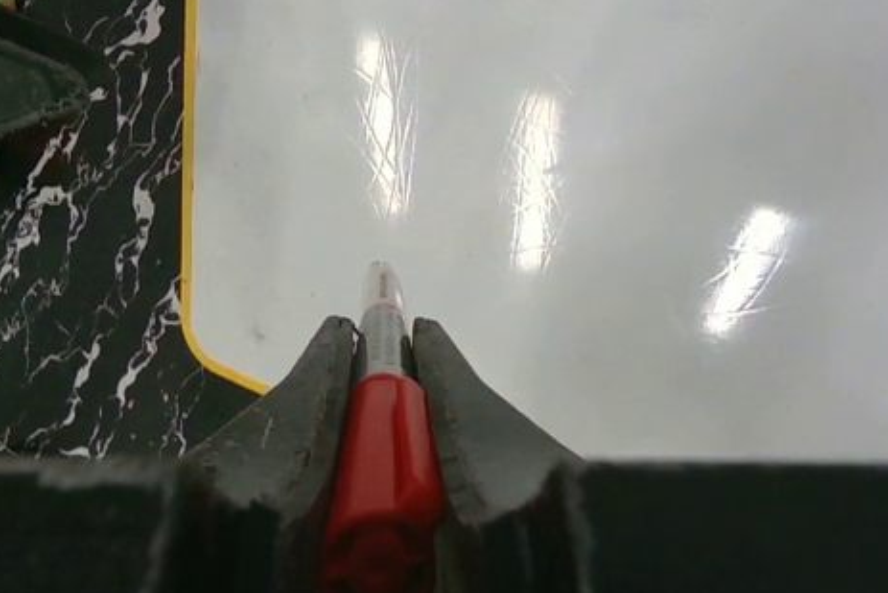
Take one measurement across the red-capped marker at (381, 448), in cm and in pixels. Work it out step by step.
Actual size ≈ 1.2 cm
Opposite edges: (343, 444), (437, 455)
Size in the image = √((437 − 343)² + (455 − 444)²) = 95 px
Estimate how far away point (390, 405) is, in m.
0.10
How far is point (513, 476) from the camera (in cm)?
7.5
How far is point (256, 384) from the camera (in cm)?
39.7
